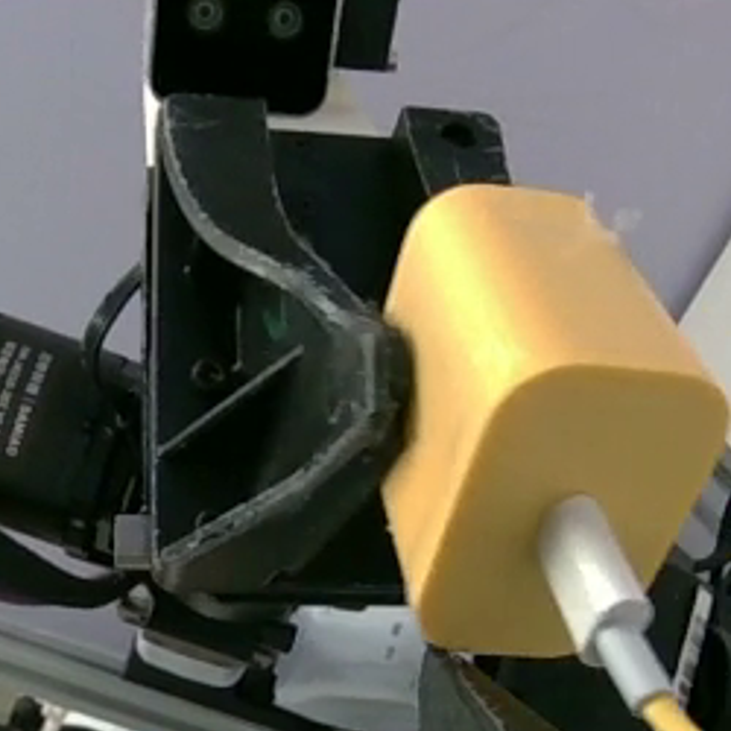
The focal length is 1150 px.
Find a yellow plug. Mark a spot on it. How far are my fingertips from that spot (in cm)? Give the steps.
Where the fingertips would meet: pixel (192, 683), depth ≈ 14.9 cm
Yellow plug: pixel (557, 387), depth ≈ 11.9 cm
Forward = object depth - fingertip depth = 11.9 - 14.9 = -3.0 cm
Right of the fingertips ≈ 3.9 cm
Down from the fingertips ≈ -3.4 cm
Total distance = sqrt(forward^2 + right^2 + down^2) = sqrt((-3.0)^2 + 3.9^2 + (-3.4)^2) = 6.0 cm
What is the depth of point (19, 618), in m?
0.691
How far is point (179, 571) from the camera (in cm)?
20.4
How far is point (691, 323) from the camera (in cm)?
64.1
